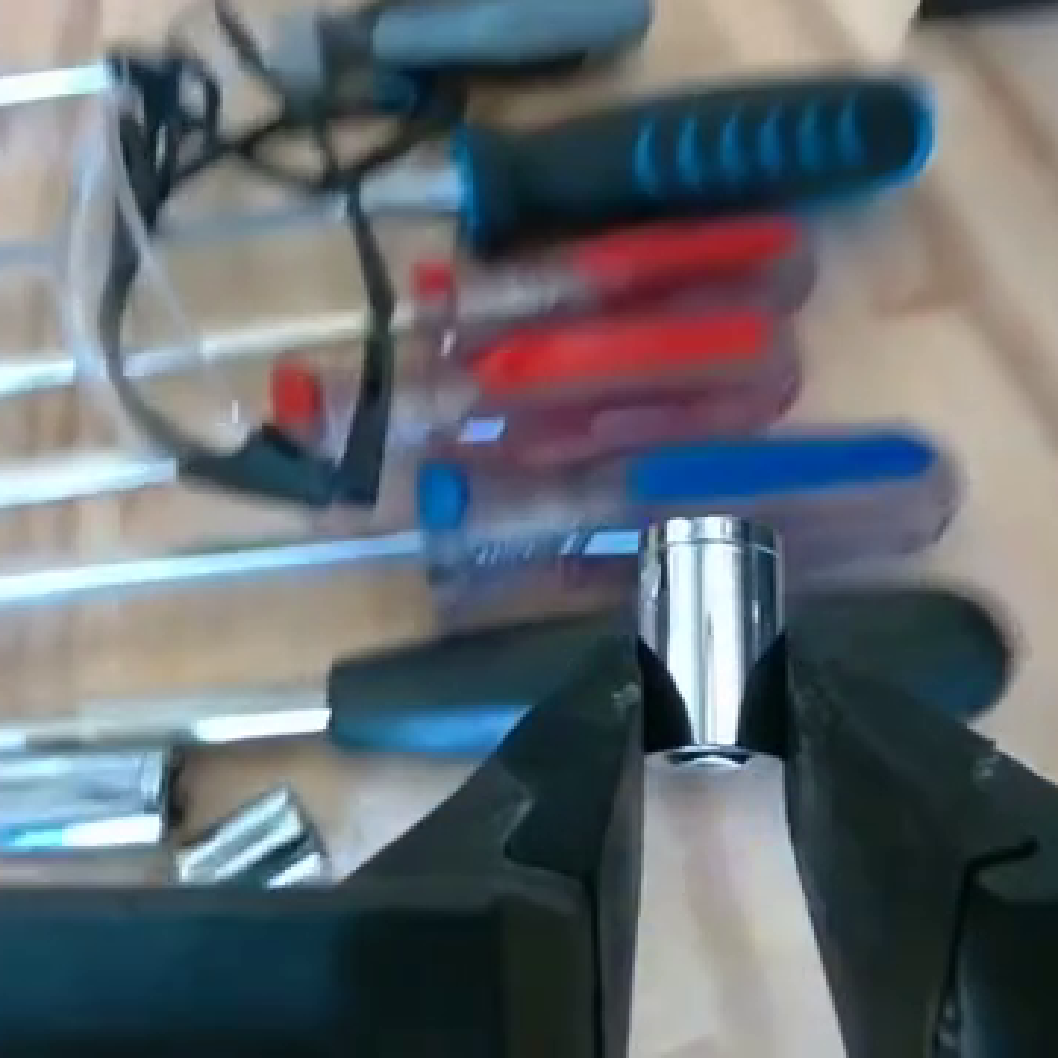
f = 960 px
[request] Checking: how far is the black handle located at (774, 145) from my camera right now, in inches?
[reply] 8.8 inches
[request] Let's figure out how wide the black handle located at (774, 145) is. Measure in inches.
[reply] 1.1 inches
